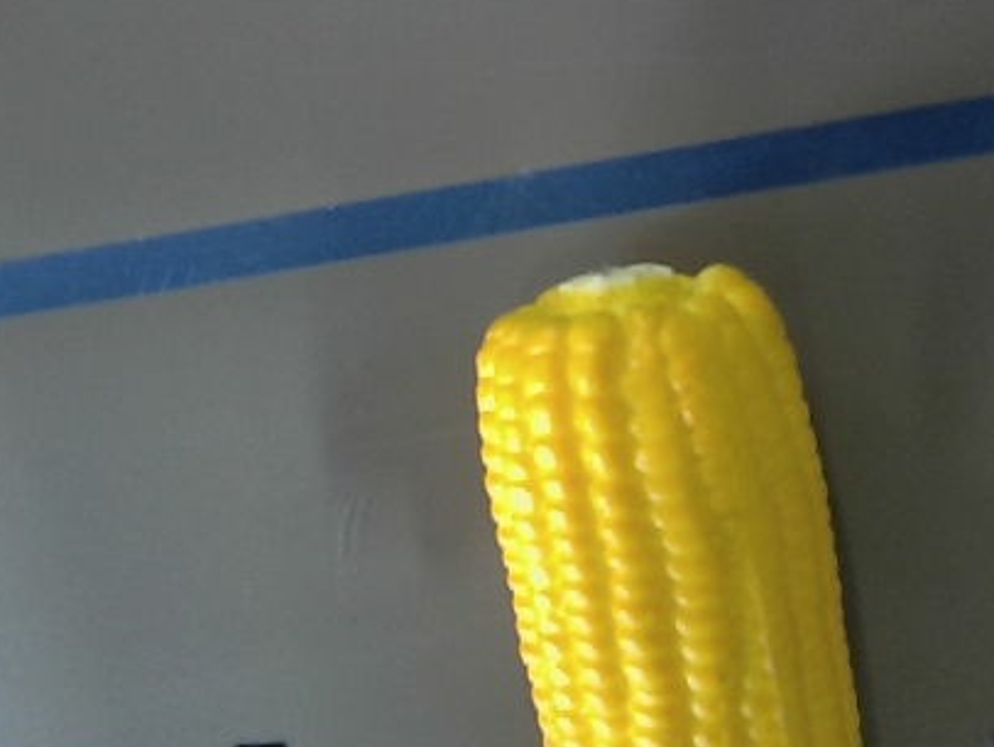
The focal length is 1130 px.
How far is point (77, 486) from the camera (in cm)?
21.3
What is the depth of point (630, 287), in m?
0.172
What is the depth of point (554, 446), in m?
0.166
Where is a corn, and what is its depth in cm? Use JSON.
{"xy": [657, 488], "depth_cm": 16.6}
